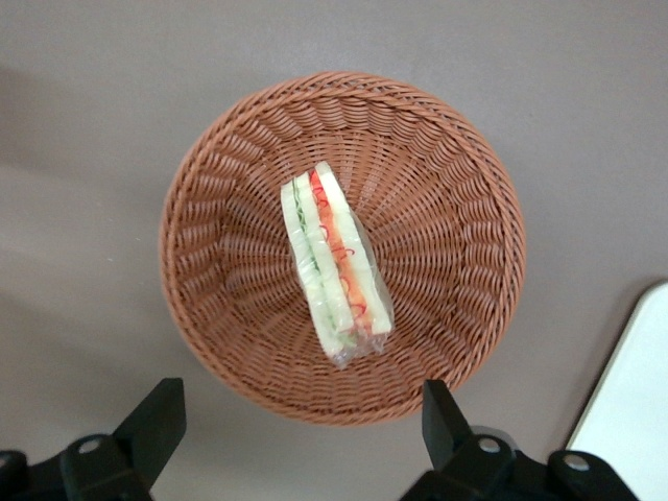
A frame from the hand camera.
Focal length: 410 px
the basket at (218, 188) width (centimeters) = 29
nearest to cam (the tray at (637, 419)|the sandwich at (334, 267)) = sandwich
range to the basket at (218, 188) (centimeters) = 34
